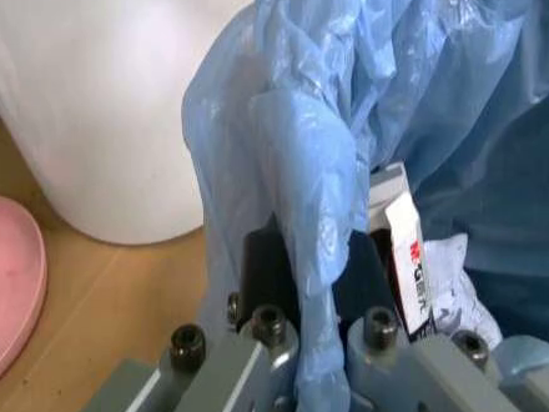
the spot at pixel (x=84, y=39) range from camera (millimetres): 328
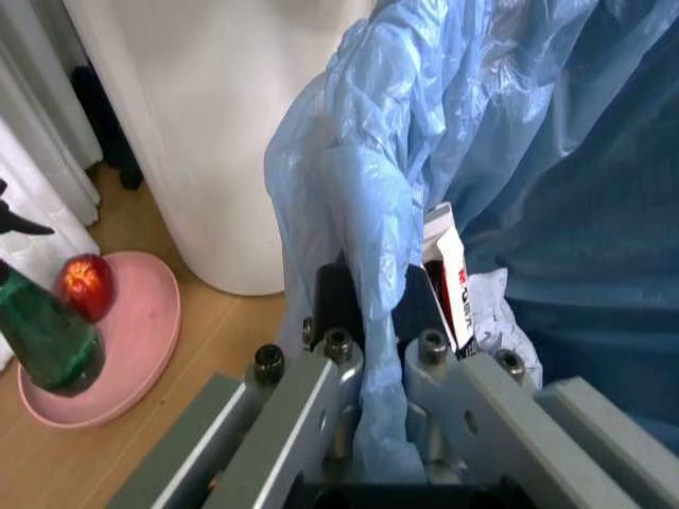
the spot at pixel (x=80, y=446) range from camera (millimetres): 445
